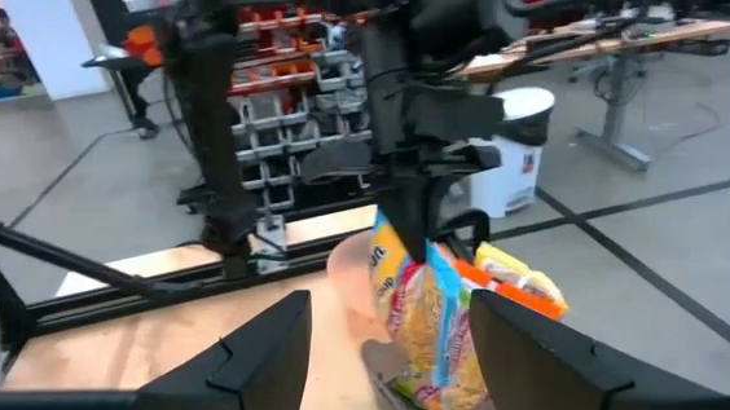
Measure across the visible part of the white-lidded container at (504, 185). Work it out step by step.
Actual size: about 69.0 cm
Opposite edges: (495, 217), (523, 88)
Size in pixels = sqrt((523 - 495)^2 + (217 - 88)^2) = 132 px
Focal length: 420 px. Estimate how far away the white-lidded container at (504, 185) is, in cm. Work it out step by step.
Depth = focal length * actual size / size in pixels = 420 * 69.0 / 132 = 219.5 cm
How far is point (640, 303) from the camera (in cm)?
168.5
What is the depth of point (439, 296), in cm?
36.9
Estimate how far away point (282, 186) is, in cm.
236.7
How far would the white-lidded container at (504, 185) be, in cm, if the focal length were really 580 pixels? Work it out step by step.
Depth = focal length * actual size / size in pixels = 580 * 69.0 / 132 = 303.2 cm
